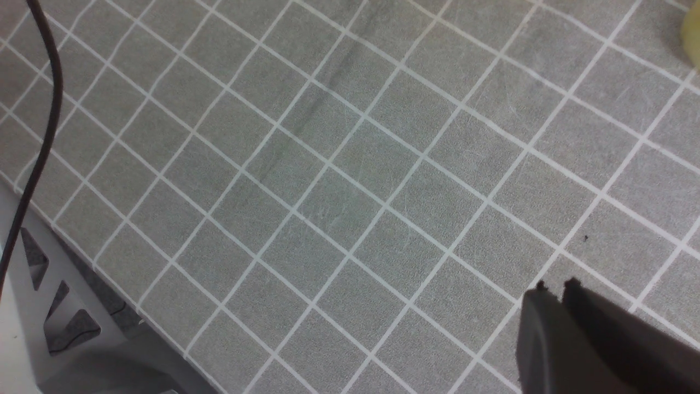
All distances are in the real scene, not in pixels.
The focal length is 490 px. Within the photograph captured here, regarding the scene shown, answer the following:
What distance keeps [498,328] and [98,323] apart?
1.529 ft

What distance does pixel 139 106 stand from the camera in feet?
1.227

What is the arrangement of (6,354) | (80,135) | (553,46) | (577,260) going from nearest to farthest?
(577,260) → (553,46) → (80,135) → (6,354)

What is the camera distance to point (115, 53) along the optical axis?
0.387 m

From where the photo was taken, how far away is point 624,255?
0.279 meters

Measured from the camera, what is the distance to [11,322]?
456 millimetres

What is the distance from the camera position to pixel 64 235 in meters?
0.373

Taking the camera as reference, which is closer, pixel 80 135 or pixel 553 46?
pixel 553 46

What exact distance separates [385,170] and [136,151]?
0.620 ft

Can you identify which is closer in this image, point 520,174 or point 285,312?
point 520,174

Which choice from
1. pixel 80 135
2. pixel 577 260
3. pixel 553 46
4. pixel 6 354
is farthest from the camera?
pixel 6 354

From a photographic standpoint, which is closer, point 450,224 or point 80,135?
point 450,224

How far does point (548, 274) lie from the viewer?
0.942 feet

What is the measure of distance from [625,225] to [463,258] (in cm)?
9.1

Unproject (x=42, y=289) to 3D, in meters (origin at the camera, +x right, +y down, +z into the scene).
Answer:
(-0.309, 0.081, 0.485)

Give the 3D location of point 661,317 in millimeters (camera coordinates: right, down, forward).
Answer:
(163, 60, 270)

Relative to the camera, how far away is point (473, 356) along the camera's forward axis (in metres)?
0.290

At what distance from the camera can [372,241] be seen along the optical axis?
1.034ft

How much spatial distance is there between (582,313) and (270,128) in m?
0.280

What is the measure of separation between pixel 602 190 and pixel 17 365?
0.524 meters

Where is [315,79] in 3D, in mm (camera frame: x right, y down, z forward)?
(-31, -88, 343)

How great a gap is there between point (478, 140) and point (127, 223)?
0.829 ft

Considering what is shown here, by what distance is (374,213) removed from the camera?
31.7 centimetres
